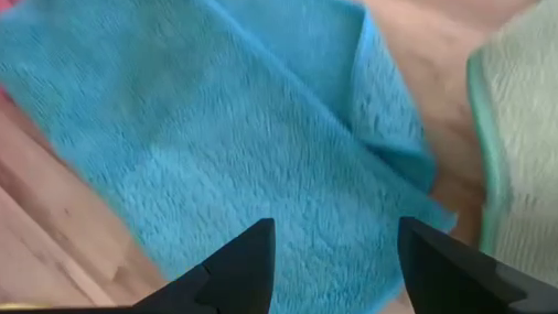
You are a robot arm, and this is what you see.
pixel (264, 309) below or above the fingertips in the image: Below.
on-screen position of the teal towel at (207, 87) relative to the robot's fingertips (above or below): Above.
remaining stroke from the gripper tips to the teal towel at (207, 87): 108 mm.
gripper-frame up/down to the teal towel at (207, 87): 30 mm up.
